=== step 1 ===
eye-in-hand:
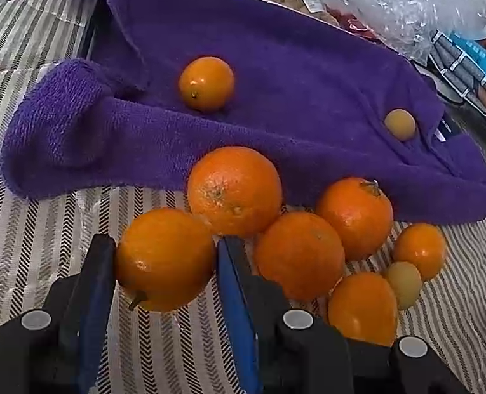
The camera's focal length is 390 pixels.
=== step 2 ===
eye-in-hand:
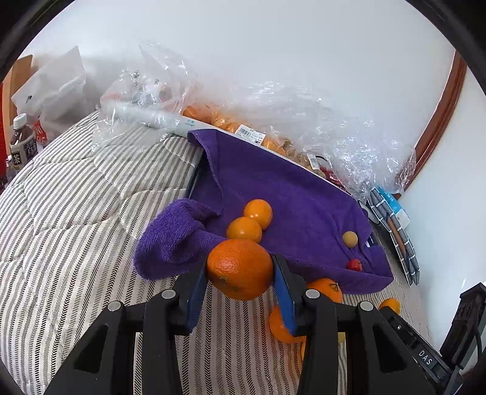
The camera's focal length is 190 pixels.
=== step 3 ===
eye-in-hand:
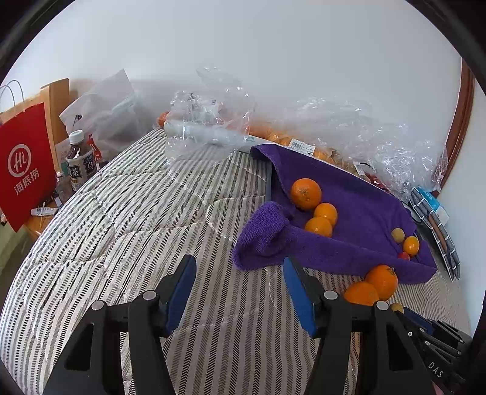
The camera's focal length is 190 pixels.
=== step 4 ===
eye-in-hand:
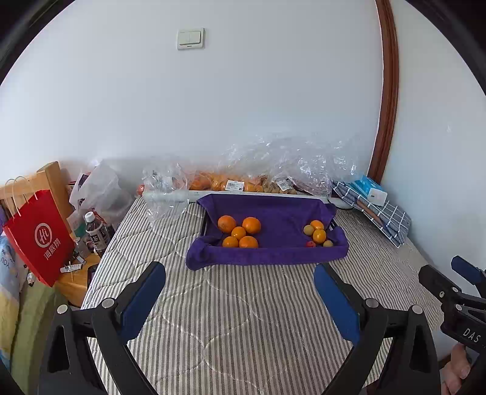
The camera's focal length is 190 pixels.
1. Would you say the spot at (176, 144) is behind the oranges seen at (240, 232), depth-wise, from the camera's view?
Yep
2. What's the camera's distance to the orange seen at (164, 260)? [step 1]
10.4 centimeters
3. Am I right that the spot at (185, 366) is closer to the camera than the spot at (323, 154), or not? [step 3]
Yep
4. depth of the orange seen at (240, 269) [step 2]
9.7 centimeters
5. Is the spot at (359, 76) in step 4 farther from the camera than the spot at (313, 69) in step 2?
Yep
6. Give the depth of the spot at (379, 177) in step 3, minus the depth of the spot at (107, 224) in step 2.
21.4 centimeters
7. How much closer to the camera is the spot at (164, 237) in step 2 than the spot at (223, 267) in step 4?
23.9 centimeters
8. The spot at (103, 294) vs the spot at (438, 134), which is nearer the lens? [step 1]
The spot at (103, 294)
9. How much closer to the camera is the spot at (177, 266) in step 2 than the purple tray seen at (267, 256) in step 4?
22.3 centimeters
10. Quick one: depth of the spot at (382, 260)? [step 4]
37.0 centimeters
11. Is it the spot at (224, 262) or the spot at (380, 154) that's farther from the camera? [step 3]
The spot at (380, 154)
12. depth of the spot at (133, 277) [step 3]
12.6 centimeters
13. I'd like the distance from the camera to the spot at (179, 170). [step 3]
25.4 centimeters
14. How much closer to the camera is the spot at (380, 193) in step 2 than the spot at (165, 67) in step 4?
5.8 centimeters
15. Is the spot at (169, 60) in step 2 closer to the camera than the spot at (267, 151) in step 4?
Yep
